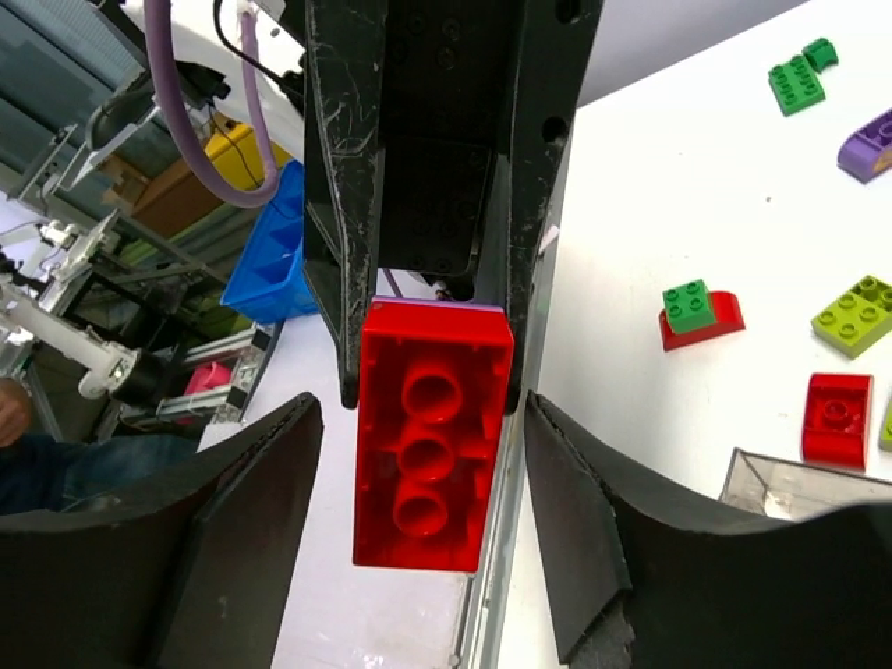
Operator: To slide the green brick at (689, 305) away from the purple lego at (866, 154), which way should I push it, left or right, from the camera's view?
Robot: left
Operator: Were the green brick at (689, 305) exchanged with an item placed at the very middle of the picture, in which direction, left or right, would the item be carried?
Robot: right
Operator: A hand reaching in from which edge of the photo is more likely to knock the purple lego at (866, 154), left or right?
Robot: right
